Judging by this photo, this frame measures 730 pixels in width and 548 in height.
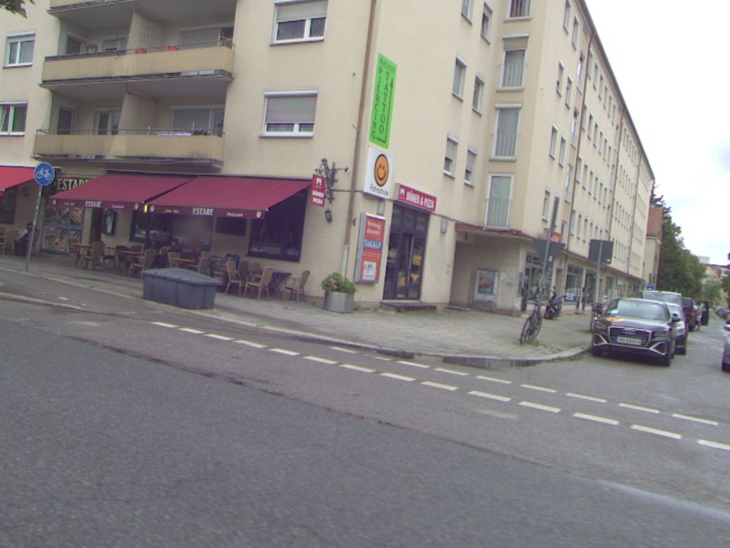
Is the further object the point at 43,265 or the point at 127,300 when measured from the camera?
the point at 43,265

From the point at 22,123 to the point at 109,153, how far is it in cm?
709

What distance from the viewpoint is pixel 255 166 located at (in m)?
20.1

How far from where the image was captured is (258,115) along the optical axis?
20149 millimetres

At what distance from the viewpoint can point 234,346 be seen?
35.4 ft

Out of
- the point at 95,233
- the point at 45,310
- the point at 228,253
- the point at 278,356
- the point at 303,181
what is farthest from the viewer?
the point at 95,233

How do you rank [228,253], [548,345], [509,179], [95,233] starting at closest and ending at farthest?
[548,345], [228,253], [95,233], [509,179]

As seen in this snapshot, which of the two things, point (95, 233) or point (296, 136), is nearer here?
point (296, 136)

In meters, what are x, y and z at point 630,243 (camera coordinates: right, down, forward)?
(24.00, -2.74, 60.93)

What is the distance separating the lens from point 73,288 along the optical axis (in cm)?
1557

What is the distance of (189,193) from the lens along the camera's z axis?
1943 cm

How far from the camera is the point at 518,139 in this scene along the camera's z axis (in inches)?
1044

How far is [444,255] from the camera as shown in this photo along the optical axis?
24039 mm

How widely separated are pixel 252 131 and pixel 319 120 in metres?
2.48

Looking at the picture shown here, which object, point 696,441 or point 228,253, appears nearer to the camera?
point 696,441

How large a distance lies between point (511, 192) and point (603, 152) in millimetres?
18481

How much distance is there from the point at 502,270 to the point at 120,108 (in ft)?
52.8

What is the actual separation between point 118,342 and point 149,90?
1569 centimetres

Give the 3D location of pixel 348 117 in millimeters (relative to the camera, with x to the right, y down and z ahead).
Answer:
(-478, -4262, 18629)

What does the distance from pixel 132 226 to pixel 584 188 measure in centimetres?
2531

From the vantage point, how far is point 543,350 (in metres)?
15.8

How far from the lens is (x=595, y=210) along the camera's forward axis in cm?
4166

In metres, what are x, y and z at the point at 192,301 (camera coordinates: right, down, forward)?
(-3.74, 0.57, 14.14)
